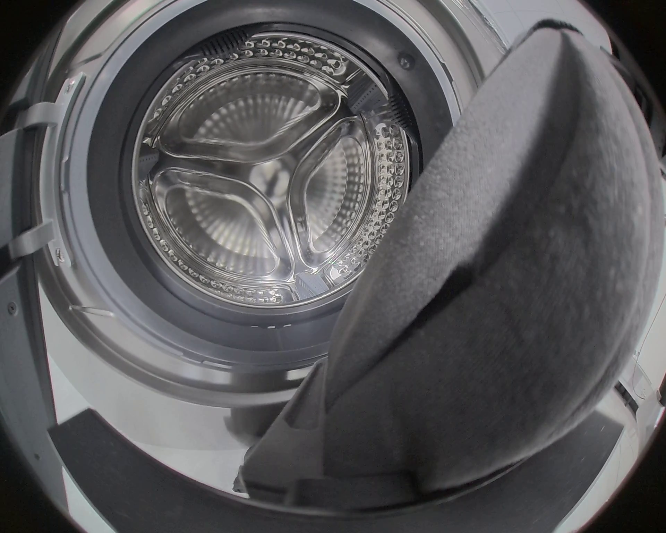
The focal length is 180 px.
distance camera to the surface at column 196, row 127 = 23.7 centimetres.
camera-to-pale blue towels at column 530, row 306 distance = No pale blue towels visible.
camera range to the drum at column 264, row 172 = 31.7 centimetres.
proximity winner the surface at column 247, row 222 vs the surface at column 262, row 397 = The surface at column 262, row 397.
